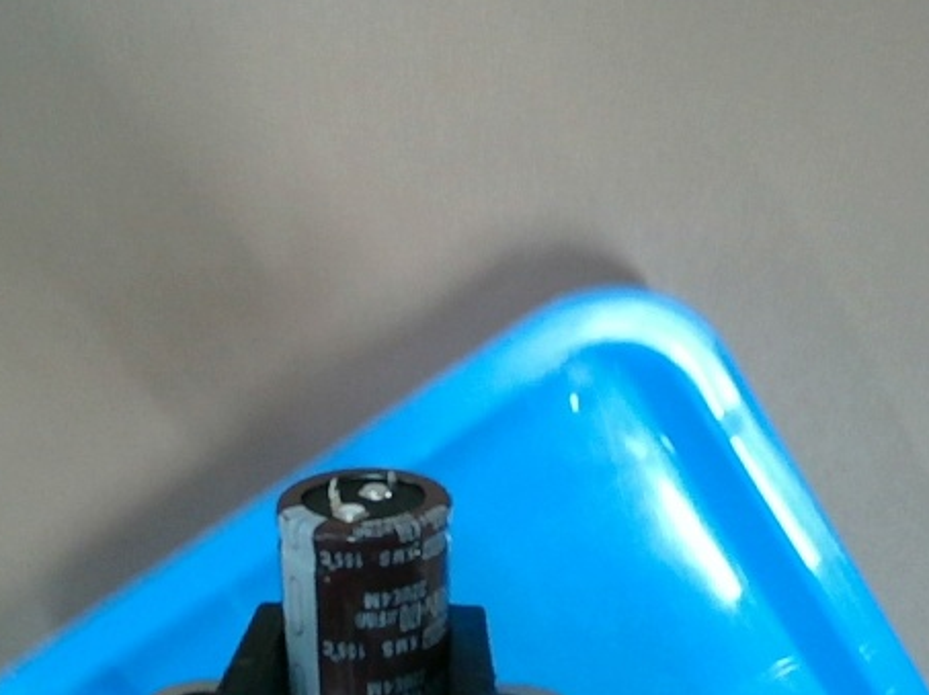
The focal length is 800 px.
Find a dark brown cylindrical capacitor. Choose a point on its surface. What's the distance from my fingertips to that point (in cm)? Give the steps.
Where the fingertips would meet: at (368, 680), depth ~ 16.4 cm
Dark brown cylindrical capacitor: at (364, 534), depth ~ 12.2 cm
Ahead = object depth - fingertip depth = 12.2 - 16.4 = -4.2 cm
Right of the fingertips ~ 0.2 cm
Down from the fingertips ~ -3.9 cm
Straight-line distance = sqrt(ahead**2 + right**2 + down**2) = sqrt((-4.2)**2 + 0.2**2 + (-3.9)**2) = 5.7 cm
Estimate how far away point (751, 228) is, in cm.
23.1
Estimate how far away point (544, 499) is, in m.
0.24
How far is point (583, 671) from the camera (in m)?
0.26
